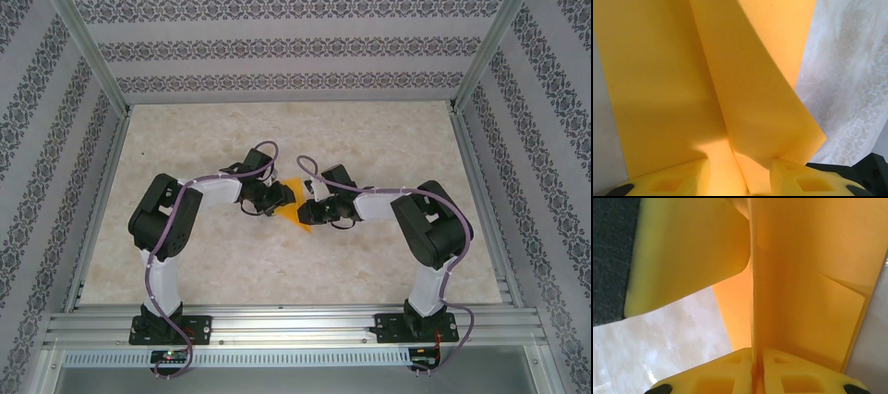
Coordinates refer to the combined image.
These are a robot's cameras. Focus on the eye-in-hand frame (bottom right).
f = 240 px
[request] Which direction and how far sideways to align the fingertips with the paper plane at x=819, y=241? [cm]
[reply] 2.1 cm to the right
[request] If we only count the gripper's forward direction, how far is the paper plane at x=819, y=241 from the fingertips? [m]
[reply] Approx. 0.012 m
